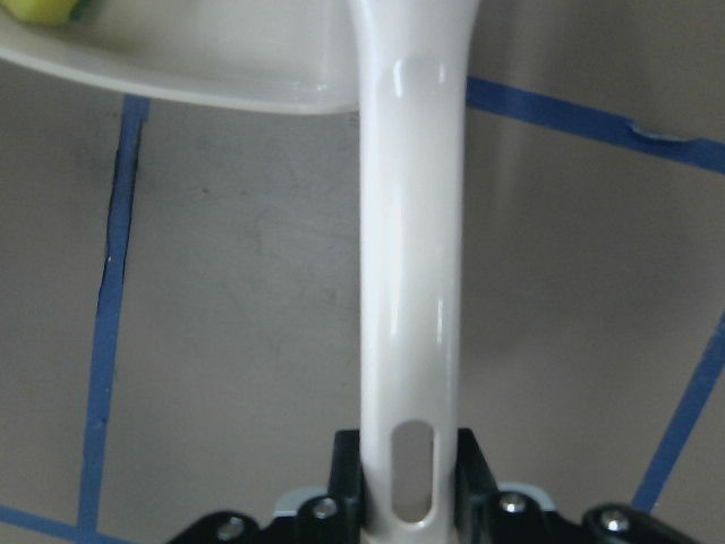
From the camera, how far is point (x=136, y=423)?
0.231 m
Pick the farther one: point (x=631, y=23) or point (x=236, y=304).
Point (x=236, y=304)
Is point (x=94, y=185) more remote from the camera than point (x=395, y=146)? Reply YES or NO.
YES
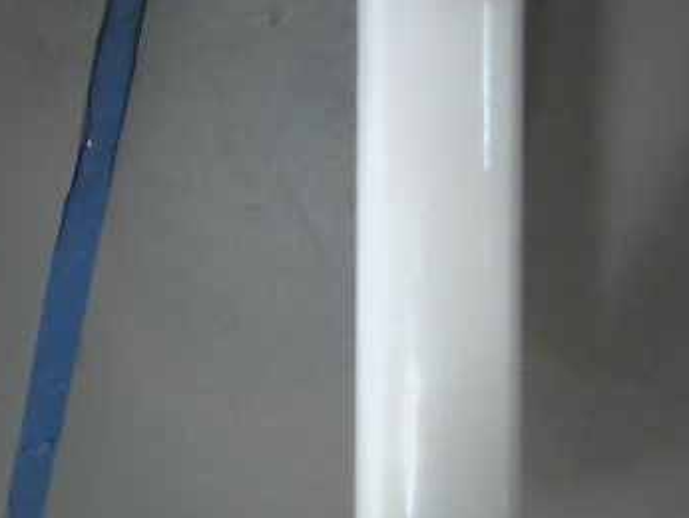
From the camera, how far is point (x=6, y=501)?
0.232 m
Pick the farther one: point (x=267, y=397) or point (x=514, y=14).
Point (x=267, y=397)
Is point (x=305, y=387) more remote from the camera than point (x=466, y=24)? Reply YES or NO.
YES
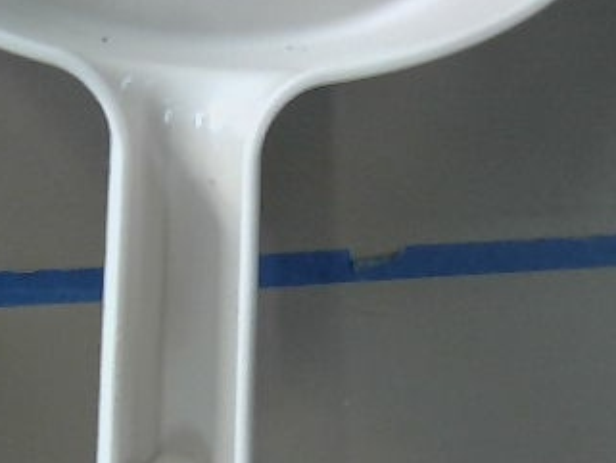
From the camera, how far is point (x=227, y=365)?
0.184 m
